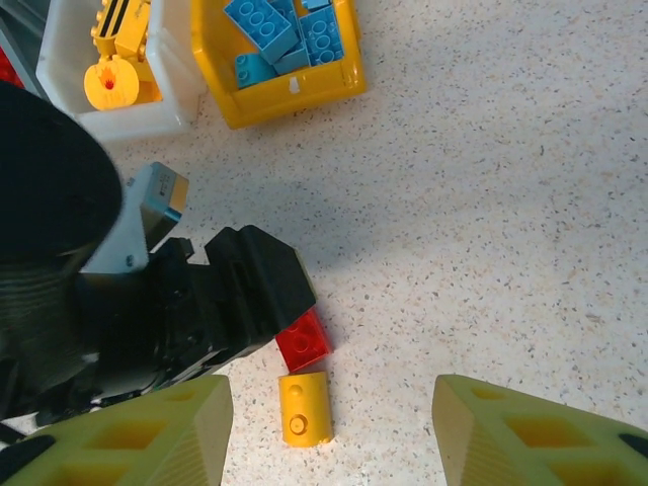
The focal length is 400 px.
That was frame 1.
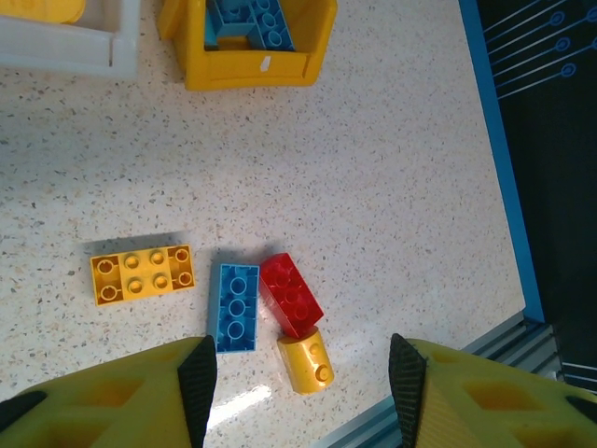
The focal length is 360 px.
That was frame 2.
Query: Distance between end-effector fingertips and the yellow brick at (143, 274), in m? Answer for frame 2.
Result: I estimate 0.179 meters.
